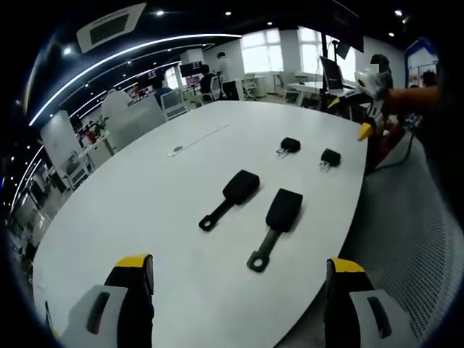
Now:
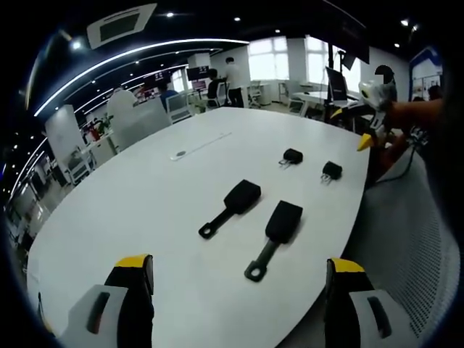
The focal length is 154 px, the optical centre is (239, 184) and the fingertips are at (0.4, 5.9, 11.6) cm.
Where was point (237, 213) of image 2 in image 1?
[236, 204]
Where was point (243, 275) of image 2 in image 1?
[245, 265]
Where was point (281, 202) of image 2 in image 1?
[281, 190]
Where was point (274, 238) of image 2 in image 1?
[275, 227]
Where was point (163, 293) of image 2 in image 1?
[163, 292]
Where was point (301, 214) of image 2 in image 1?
[301, 202]
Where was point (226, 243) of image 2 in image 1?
[227, 234]
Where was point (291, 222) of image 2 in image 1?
[292, 210]
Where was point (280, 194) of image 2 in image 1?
[279, 183]
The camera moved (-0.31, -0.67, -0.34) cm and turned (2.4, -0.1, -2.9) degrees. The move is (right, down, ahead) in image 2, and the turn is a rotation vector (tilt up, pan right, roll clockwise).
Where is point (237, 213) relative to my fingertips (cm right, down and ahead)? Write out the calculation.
Same point in image 1: (236, 204)
Lens distortion: small
With the camera's turn undone = (236, 204) rotated by (-2.4, 0.1, 2.9) degrees = (235, 210)
Disparity in y = 210 − 213 = -3 px, too small to triangulate
Depth ≈ 31.1 cm
Right of the camera ≈ -0.5 cm
Down from the camera ≈ 6.0 cm
Offset = (right, down, depth) − fingertips = (-0.5, 6.0, 31.1) − (0.4, 5.9, 11.6) = (-0.9, 0.1, 19.5) cm
Between the fingers? no
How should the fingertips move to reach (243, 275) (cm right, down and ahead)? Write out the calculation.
Same point in image 1: (245, 265)
Lens distortion: too large to triangulate
Depth ≈ 21.7 cm
Right of the camera ≈ 0.5 cm
Down from the camera ≈ 14.6 cm
Offset = (right, down, depth) − fingertips = (0.5, 14.6, 21.7) − (0.4, 5.9, 11.6) = (0.1, 8.7, 10.1) cm
Between the fingers? no
